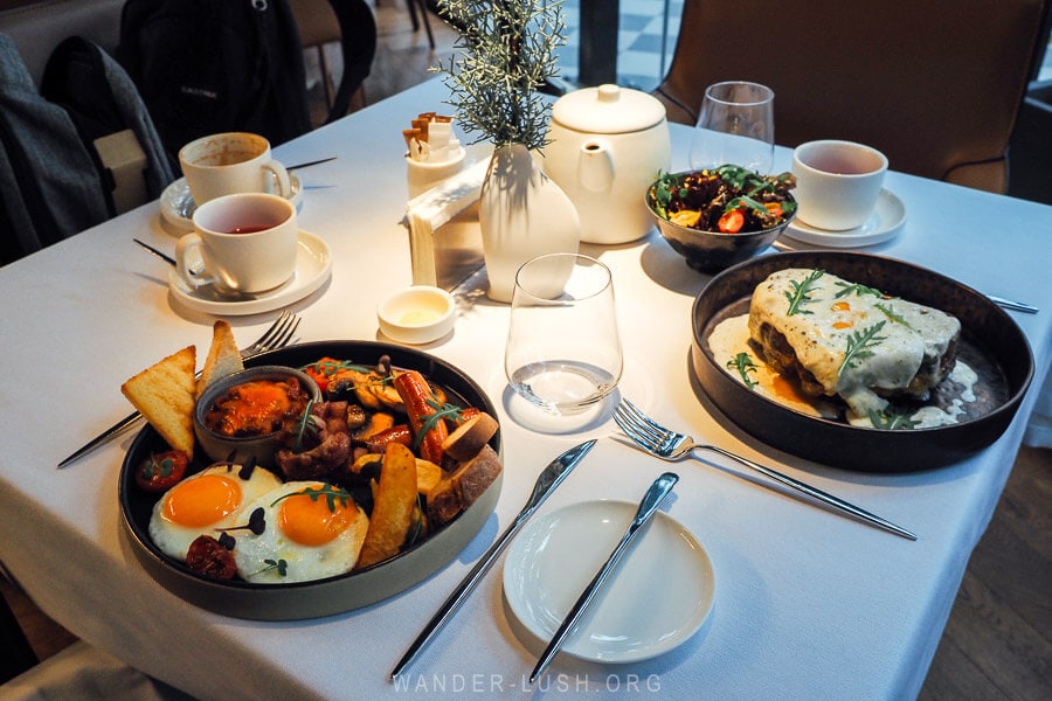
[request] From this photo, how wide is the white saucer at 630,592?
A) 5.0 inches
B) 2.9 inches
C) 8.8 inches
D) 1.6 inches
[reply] A
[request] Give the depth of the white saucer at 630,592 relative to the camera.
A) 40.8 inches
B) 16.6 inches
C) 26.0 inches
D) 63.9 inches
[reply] C
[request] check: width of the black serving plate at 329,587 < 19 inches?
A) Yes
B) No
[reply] A
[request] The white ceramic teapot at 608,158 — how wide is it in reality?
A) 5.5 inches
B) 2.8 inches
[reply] A
